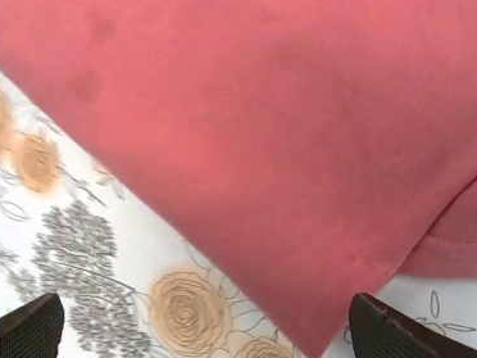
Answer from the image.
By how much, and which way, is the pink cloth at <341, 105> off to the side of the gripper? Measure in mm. right 42 millimetres
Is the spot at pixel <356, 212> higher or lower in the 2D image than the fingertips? higher
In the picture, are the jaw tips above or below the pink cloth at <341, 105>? below
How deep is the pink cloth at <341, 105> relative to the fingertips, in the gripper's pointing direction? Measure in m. 0.05 metres
